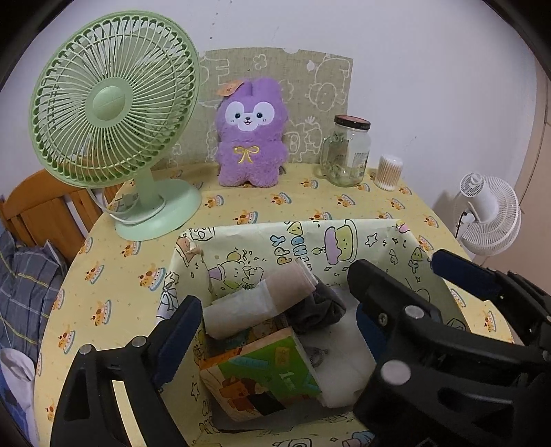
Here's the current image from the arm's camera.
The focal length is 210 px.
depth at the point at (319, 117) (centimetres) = 41.6
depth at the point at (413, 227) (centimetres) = 32.7
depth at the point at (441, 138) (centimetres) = 44.9
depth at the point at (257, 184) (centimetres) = 39.2
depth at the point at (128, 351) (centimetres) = 6.0
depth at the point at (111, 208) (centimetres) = 34.1
